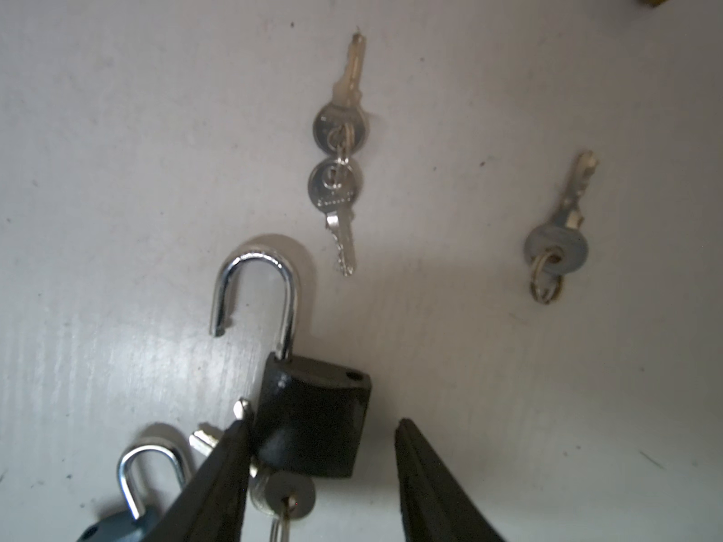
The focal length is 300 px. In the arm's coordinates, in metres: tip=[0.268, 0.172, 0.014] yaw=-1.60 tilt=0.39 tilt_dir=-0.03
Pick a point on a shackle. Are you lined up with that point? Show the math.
Shackle: pixel (251, 253)
Spot straight below the gripper: (320, 437)
Gap right in the image: about -0.022 m
Gap up in the image: about 0.053 m
Image right, in the arm's axes = (cos(yaw), sin(yaw)) = (cos(-1.60), sin(-1.60)) = (-0.029, -1.000)
Image up, in the arm's axes = (-sin(yaw), cos(yaw)) = (1.000, -0.029)
Move = gap right * image right + gap up * image up = -0.022 * (-0.029, -1.000) + 0.053 * (1.000, -0.029) = (0.054, 0.020) m
Goal = tip + move = (0.268, 0.172) + (0.054, 0.020) = (0.322, 0.192) m
Distance to move = sqrt(0.054^2 + 0.020^2) = 0.058 m
Lined up (within 0.02 m)? 0.058 >= 0.02, so no
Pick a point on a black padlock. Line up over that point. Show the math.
Black padlock: pixel (314, 398)
Spot straight below the gripper: (320, 437)
Gap right in the image: about -0.001 m
Gap up in the image: about 0.015 m
Image right, in the arm's axes = (cos(yaw), sin(yaw)) = (cos(-1.60), sin(-1.60)) = (-0.029, -1.000)
Image up, in the arm's axes = (-sin(yaw), cos(yaw)) = (1.000, -0.029)
Move = gap right * image right + gap up * image up = -0.001 * (-0.029, -1.000) + 0.015 * (1.000, -0.029) = (0.015, 0.001) m
Goal = tip + move = (0.268, 0.172) + (0.015, 0.001) = (0.283, 0.173) m
Distance to move = sqrt(0.015^2 + 0.001^2) = 0.015 m
Lined up before moving (within 0.02 m)? 0.015 < 0.02, so yes
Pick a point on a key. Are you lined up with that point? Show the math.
Key: pixel (332, 187)
Spot straight below the gripper: (320, 437)
Gap right in the image: about 0.004 m
Gap up in the image: about 0.072 m
Image right, in the arm's axes = (cos(yaw), sin(yaw)) = (cos(-1.60), sin(-1.60)) = (-0.029, -1.000)
Image up, in the arm's axes = (-sin(yaw), cos(yaw)) = (1.000, -0.029)
Move = gap right * image right + gap up * image up = 0.004 * (-0.029, -1.000) + 0.072 * (1.000, -0.029) = (0.072, -0.006) m
Goal = tip + move = (0.268, 0.172) + (0.072, -0.006) = (0.340, 0.166) m
Distance to move = sqrt(0.072^2 + (-0.006)^2) = 0.072 m
Lined up (within 0.02 m)? 0.072 >= 0.02, so no
